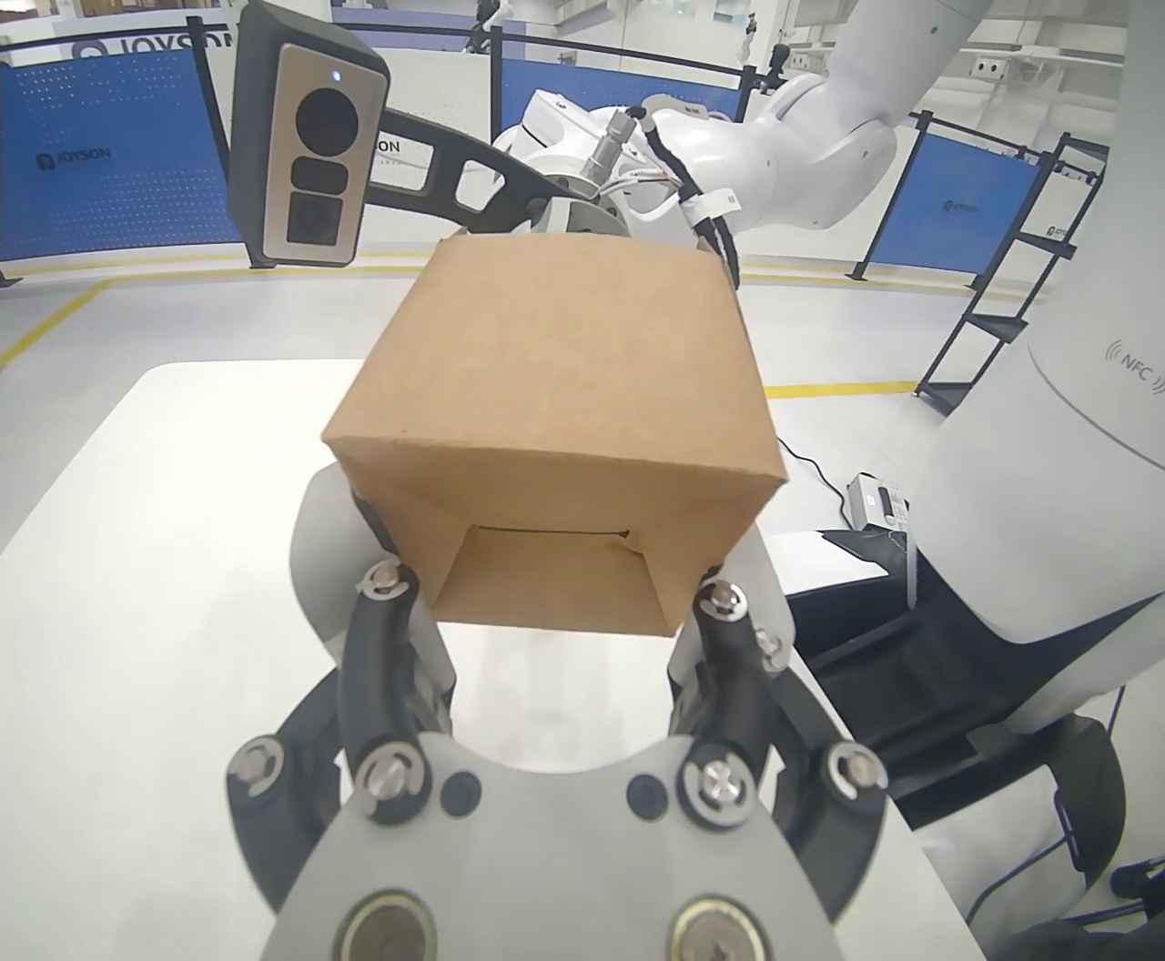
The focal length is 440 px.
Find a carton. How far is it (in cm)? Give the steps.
Pixel: (554, 382)
Edges: (330, 419), (776, 443)
Size in pixels = √((776 − 330)² + (443 − 419)²) = 447 px
Physical size ≈ 8.1 cm
Distance from the camera = focal length × physical size / size in pixels = 440 × 8.1 / 447 = 8.0 cm
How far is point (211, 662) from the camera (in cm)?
26.8
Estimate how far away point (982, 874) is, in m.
0.389
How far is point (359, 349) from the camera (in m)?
1.897
